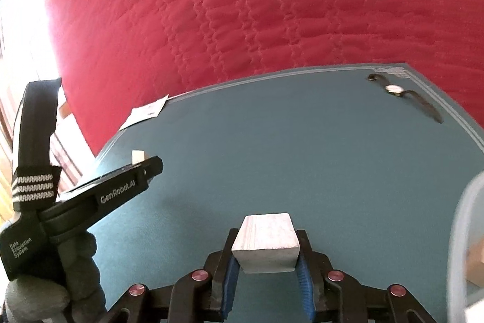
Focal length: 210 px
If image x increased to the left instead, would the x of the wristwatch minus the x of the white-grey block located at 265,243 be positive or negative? negative
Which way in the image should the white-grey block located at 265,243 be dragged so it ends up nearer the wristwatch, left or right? right
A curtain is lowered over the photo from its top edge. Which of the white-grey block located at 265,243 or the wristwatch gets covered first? the wristwatch
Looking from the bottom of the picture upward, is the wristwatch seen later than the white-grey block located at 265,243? yes
